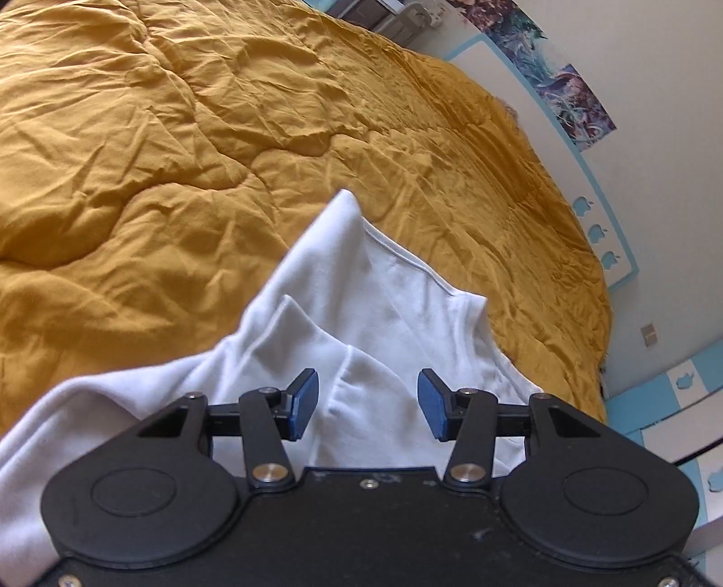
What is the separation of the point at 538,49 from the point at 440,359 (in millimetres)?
1791

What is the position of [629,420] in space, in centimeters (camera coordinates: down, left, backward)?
(78.4, -157.7, -150.9)

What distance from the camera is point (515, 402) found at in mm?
361

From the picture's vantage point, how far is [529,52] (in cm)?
125.7

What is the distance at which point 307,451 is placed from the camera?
0.145 meters

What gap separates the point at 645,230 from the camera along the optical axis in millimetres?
1367

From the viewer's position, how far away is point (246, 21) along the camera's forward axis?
1.048ft

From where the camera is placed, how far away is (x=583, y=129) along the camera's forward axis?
4.351ft

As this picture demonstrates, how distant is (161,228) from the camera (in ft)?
0.485

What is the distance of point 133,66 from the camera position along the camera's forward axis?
0.159 metres

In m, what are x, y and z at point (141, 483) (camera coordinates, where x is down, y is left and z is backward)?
(0.037, 0.045, -0.046)

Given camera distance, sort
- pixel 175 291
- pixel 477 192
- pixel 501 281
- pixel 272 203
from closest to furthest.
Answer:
1. pixel 175 291
2. pixel 272 203
3. pixel 501 281
4. pixel 477 192

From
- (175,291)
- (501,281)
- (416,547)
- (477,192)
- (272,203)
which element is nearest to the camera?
(416,547)

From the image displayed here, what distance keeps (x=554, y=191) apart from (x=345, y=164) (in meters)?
1.274

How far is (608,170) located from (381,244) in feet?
5.619

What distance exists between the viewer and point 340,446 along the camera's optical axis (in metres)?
0.164

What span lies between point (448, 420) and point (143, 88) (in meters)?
0.274

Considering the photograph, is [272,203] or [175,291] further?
[272,203]

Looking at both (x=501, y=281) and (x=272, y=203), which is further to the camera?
(x=501, y=281)

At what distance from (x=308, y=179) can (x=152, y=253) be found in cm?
15.4

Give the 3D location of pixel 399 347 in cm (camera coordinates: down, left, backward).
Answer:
(4.0, -2.0, -24.8)

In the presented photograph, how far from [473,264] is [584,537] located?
1.325ft

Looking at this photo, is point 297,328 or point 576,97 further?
point 576,97
